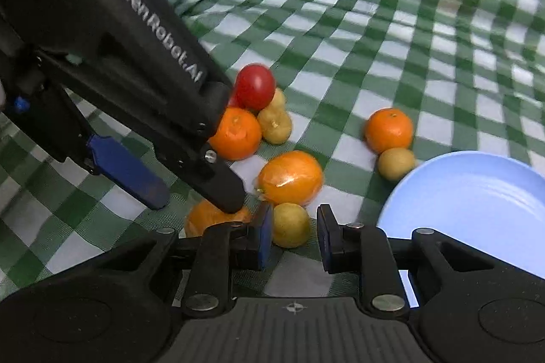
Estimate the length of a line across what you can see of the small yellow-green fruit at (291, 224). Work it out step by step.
True span ≈ 2.6 cm
Edge pixels: (291, 248), (292, 203)
Span in the image = sqrt((292 - 291)^2 + (248 - 203)^2) = 45 px
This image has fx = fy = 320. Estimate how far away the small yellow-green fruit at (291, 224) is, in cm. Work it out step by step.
Depth = focal length * true span / span in the image = 320 * 2.6 / 45 = 18.5 cm
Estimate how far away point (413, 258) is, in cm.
8.6
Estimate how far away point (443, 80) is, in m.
0.327
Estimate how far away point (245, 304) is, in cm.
5.7
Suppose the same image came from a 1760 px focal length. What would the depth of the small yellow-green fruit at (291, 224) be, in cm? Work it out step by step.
Depth = focal length * true span / span in the image = 1760 * 2.6 / 45 = 101.7 cm
